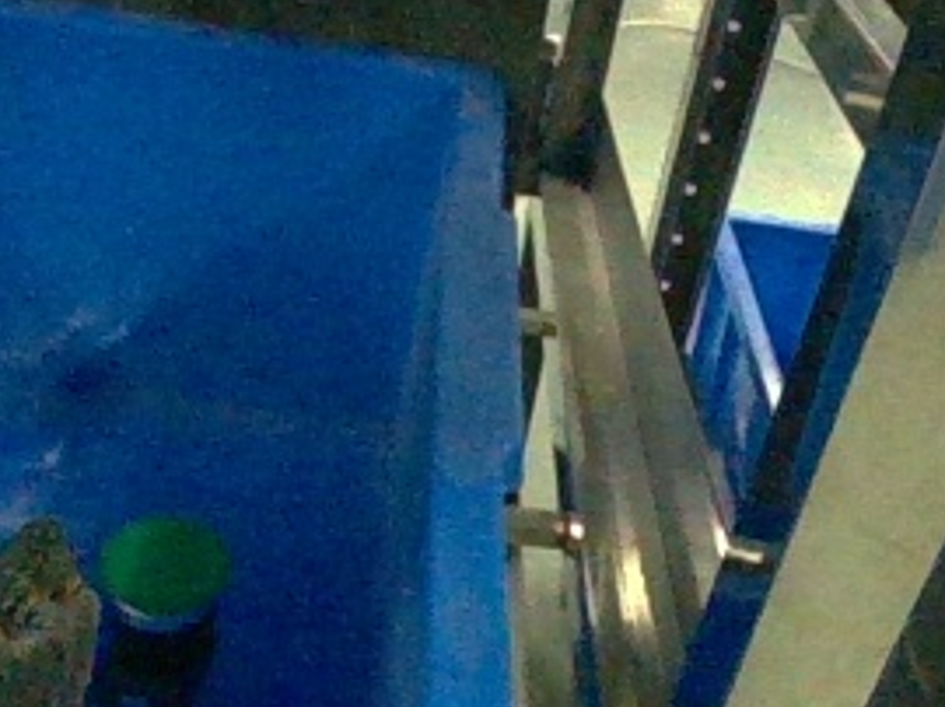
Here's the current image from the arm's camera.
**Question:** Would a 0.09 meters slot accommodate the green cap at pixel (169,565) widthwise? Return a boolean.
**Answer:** true

